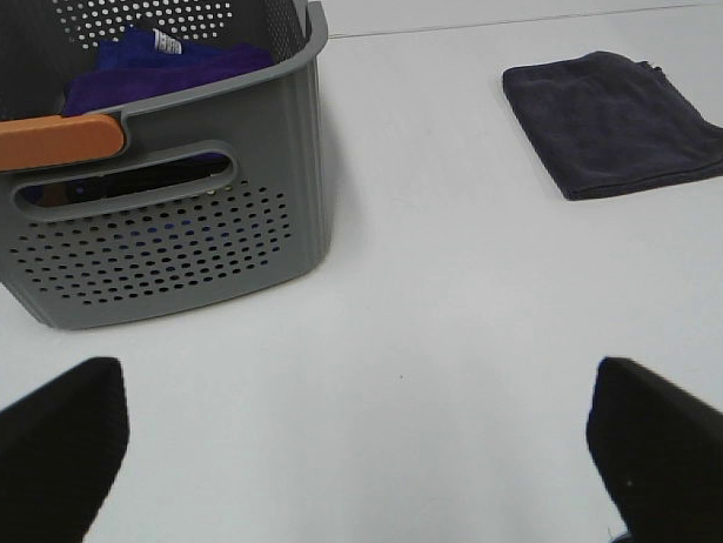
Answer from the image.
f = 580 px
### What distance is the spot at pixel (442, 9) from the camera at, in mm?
It's about 643mm away.

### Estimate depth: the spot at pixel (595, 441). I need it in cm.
I'd say 12.2cm.

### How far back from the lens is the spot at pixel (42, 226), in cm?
The spot at pixel (42, 226) sits about 31.2cm away.

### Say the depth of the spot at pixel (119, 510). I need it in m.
It's 0.331m away.

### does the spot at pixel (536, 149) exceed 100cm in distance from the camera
no

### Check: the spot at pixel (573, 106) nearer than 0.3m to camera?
no

